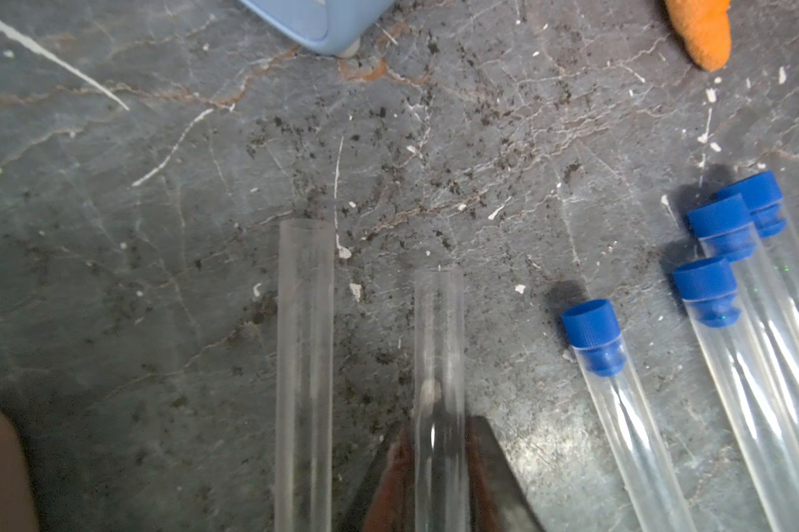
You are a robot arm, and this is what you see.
Tell me how to nudge the arm so it's aiming right at the bare tube @ x=439, y=403. No need to be exact.
Go 0 mm to the right and 6 mm up.

Tell me how to nudge the arm so it's aiming right at the test tube @ x=590, y=320. No need to be exact.
Go 47 mm to the right and 30 mm up.

Tell me how to nudge the arm so it's aiming right at the blue stopper @ x=759, y=191. No need to be exact.
Go 113 mm to the right and 60 mm up.

How far is it, along the gripper's heading, from the fingertips to the bare tube @ x=439, y=403? No need to be exact.
8 mm ahead.

Advance the TCP 100 mm along its approach direction: would it remain short of the blue stopper @ x=759, y=191? Write 1 for yes and 0 for no.
0

